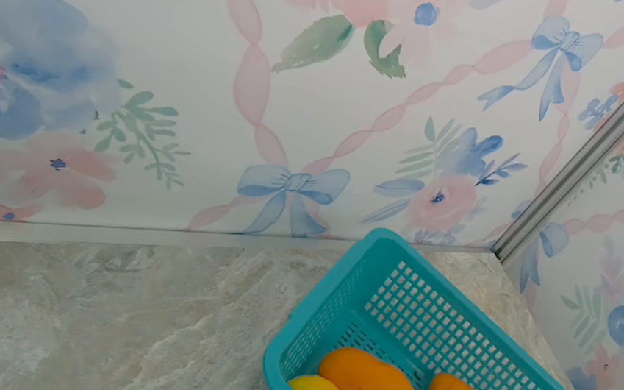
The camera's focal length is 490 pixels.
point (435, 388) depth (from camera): 58.8cm
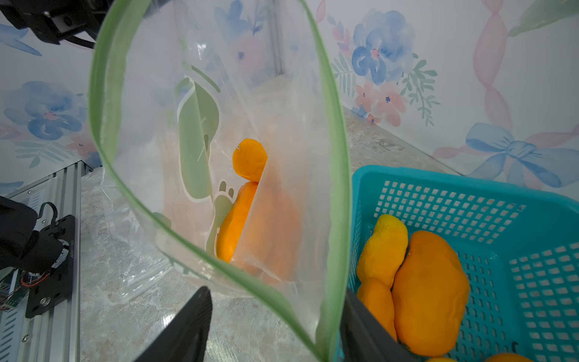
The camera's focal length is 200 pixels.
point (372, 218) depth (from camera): 36.3cm
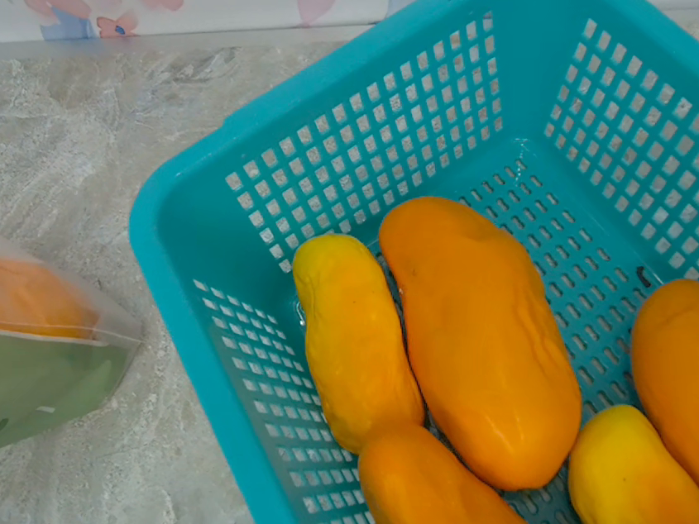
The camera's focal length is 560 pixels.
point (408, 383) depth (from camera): 27.5cm
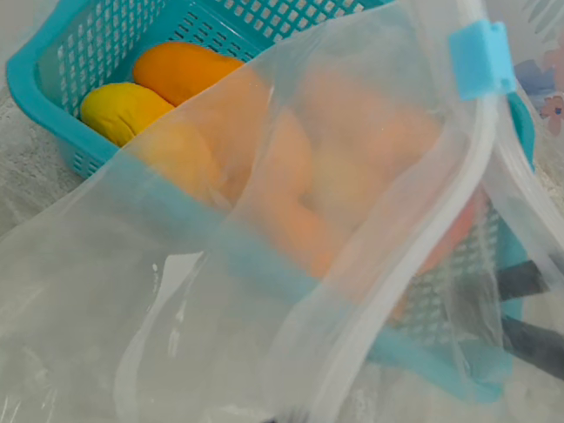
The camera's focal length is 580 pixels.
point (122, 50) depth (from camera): 43.9cm
